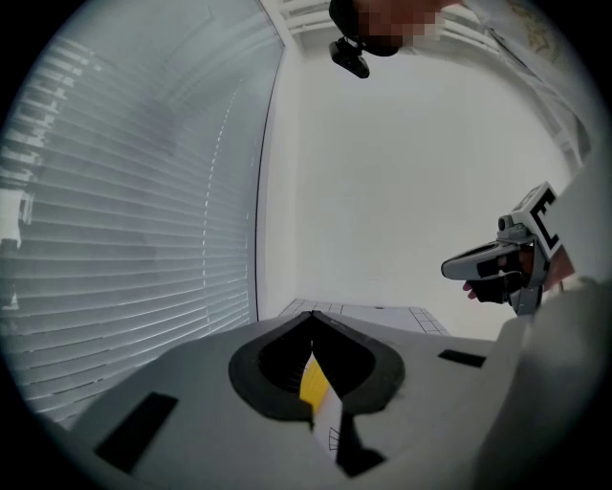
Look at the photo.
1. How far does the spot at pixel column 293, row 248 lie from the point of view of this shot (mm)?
about 649 mm
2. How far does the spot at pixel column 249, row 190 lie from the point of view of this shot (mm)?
about 402 mm
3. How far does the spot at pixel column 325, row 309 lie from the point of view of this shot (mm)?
about 552 mm
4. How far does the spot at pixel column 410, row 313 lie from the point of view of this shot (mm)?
about 475 mm
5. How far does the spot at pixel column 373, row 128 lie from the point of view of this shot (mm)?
about 559 mm
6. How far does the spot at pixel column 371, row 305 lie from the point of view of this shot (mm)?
about 568 mm
